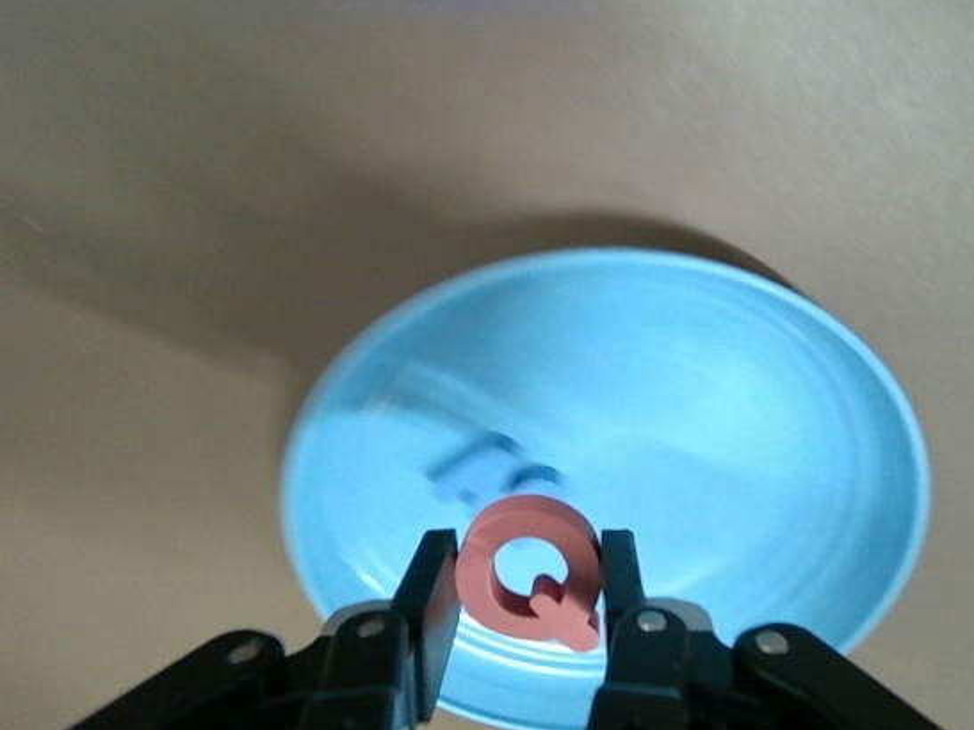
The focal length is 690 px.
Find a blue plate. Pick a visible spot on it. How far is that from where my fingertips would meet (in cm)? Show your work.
Where the fingertips would meet: pixel (528, 563), depth: about 16.4 cm
Blue plate: pixel (670, 394), depth: about 20.9 cm
Forward = object depth - fingertip depth = 20.9 - 16.4 = 4.5 cm
Right of the fingertips: about 4.0 cm
Down from the fingertips: about -3.5 cm
Distance = sqrt(forward^2 + right^2 + down^2) = sqrt(4.5^2 + 4.0^2 + (-3.5)^2) = 7.0 cm
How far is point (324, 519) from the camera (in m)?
0.214
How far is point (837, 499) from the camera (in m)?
0.220
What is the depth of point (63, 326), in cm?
20.3
